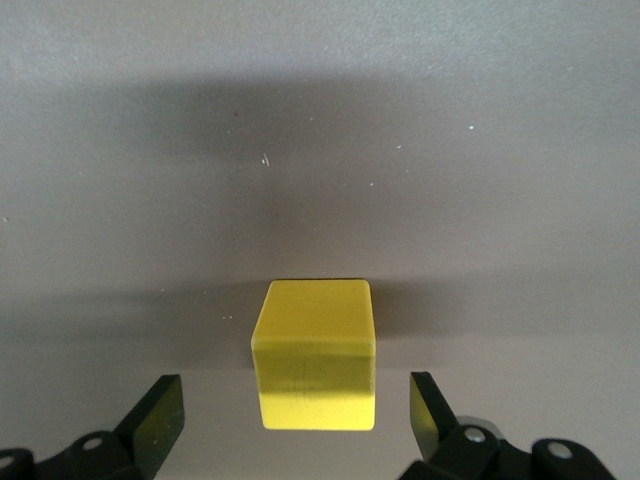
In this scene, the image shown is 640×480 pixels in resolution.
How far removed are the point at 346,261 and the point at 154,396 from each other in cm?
10.3

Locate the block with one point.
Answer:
[315,353]

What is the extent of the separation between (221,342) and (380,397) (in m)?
0.10

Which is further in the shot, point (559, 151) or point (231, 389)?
point (231, 389)

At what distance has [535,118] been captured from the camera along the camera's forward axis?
16.3 centimetres

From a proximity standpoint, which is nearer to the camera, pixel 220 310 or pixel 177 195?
pixel 177 195

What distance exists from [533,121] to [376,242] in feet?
0.28

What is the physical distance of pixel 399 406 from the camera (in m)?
0.23

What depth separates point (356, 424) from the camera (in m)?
0.16

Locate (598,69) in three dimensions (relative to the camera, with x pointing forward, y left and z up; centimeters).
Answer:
(15.5, -11.2, 7.0)

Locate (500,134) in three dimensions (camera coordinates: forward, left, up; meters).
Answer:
(0.167, -0.077, 0.046)

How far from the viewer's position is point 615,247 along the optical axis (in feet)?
0.60

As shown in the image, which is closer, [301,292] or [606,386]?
[301,292]

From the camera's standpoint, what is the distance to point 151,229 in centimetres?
19.2

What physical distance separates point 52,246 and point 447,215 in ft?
0.65

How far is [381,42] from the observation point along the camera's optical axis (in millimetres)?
155

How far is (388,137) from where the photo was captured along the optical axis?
169 mm

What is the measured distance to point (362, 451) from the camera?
0.24 meters
